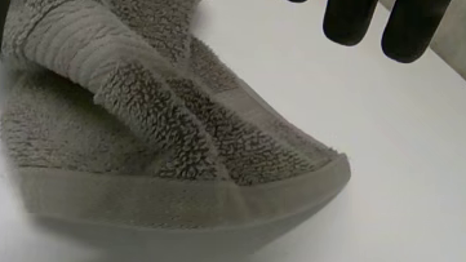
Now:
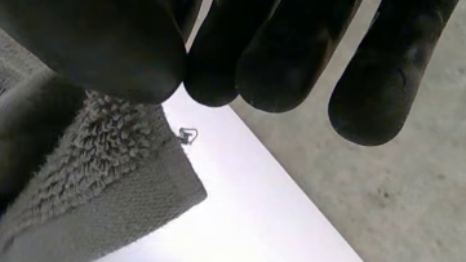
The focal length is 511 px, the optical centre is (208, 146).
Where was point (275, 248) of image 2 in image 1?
out of view
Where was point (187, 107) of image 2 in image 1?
hidden
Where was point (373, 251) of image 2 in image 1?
out of view
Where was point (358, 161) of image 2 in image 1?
out of view
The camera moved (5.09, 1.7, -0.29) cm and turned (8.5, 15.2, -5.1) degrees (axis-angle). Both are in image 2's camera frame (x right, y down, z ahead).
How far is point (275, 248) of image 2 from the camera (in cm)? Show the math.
Same point in image 1: out of view, so can't triangulate
Depth ~ 52.2 cm
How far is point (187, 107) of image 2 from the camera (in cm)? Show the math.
Same point in image 1: hidden, so can't triangulate
Depth ~ 62.6 cm
